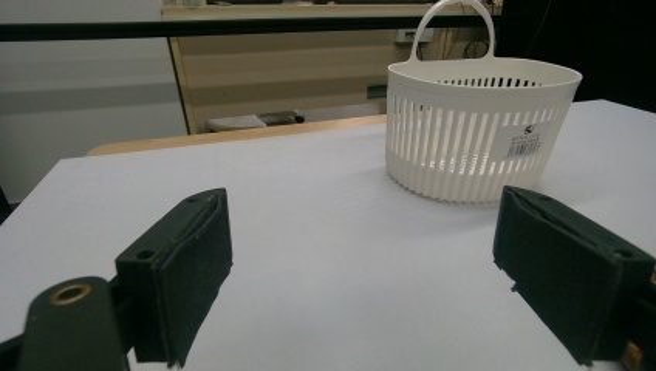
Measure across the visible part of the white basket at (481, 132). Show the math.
Actual span: about 14.6 cm
Edge pixels: (388, 72), (554, 141)
Span in pixels = sqrt((554 - 388)^2 + (141 - 72)^2) = 180 px
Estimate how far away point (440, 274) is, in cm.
21.8
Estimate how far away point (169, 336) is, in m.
0.064
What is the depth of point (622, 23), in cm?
120.4
